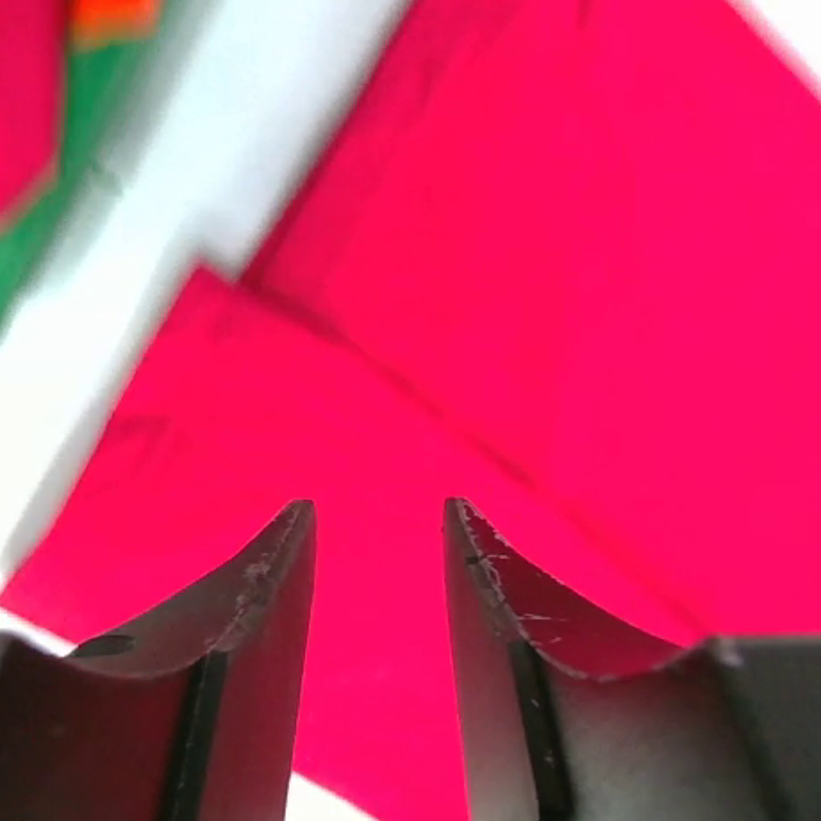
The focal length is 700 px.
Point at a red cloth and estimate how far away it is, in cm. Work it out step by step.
Location: (589, 284)
Endpoints: (360, 805), (794, 75)
Size in pixels = sqrt((794 - 360)^2 + (805 - 75)^2) = 849 px
True size ≈ 29.5 cm
Distance from the camera = focal length * true size / size in pixels = 700 * 29.5 / 849 = 24.3 cm
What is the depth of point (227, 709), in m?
0.069
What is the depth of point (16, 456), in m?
0.227
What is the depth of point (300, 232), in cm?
22.1
